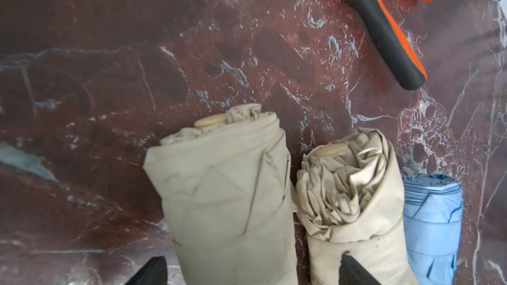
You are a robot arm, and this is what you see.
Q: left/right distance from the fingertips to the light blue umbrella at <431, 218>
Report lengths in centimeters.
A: 15.1 right
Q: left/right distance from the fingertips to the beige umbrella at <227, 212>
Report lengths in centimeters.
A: 0.9 left
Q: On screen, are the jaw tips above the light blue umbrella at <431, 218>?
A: No.
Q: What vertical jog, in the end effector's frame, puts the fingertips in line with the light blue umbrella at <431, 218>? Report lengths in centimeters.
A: 4.4 down
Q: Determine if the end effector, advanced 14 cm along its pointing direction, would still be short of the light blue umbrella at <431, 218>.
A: No.
